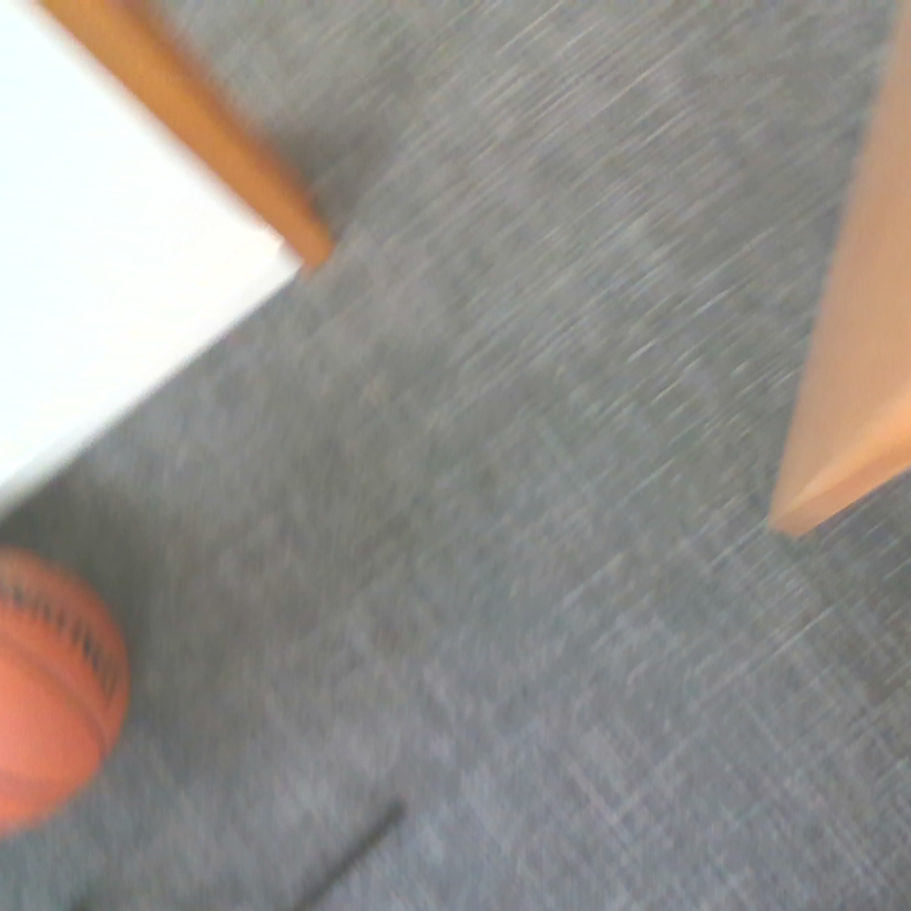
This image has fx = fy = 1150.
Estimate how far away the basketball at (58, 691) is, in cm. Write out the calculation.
Real size: about 20.8 cm
Edge pixels: (58, 568), (58, 805)
Size in pixels = 805 - 568 = 237 px
Distance = focal length * real size / size in pixels = 1150 * 20.8 / 237 = 100.9 cm
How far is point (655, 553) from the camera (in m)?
1.10
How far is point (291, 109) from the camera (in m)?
1.16
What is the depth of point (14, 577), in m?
1.01
